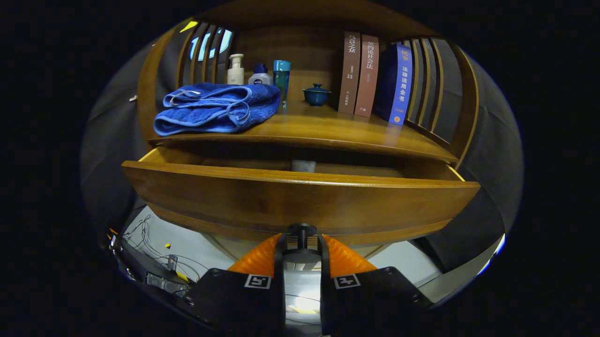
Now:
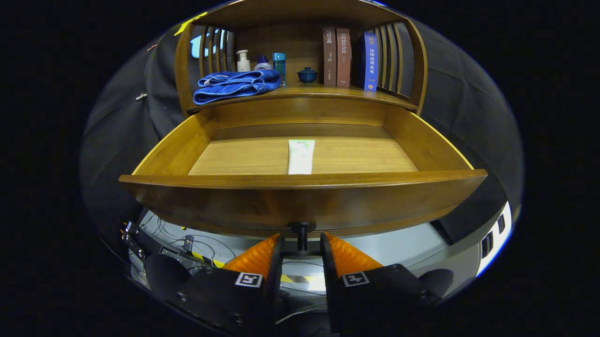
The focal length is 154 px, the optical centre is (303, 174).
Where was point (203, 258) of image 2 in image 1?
[188, 280]
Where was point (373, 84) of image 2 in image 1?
[401, 116]
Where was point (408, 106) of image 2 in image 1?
[447, 159]
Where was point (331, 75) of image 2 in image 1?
[349, 98]
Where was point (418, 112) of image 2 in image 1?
[457, 166]
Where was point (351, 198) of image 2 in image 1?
on the gripper
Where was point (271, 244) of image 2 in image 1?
on the gripper
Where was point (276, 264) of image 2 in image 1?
on the gripper
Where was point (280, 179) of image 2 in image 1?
moved
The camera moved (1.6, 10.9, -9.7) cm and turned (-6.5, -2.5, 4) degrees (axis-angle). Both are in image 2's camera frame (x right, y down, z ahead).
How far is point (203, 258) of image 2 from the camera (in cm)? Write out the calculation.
Same point in image 1: (188, 280)
Lens distortion: too large to triangulate
Depth ≈ 74.0 cm
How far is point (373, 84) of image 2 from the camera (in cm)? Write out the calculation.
Same point in image 1: (401, 116)
Lens distortion: too large to triangulate
Depth ≈ 34.4 cm
